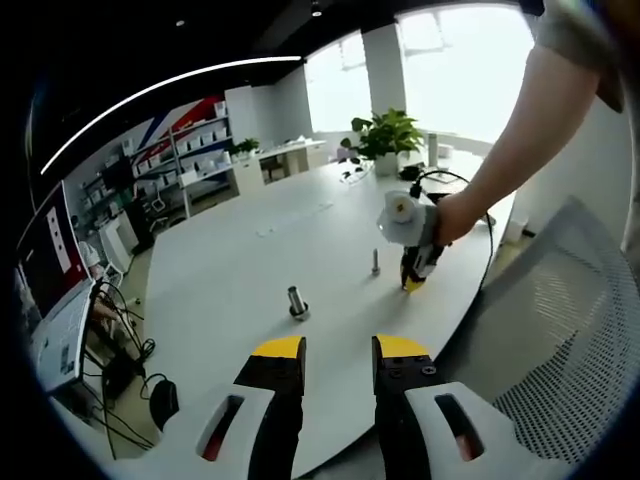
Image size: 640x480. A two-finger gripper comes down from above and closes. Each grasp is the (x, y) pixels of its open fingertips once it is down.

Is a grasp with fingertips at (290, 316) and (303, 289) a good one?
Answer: Yes

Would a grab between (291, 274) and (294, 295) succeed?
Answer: No

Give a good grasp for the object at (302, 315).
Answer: [[281, 312], [312, 293]]

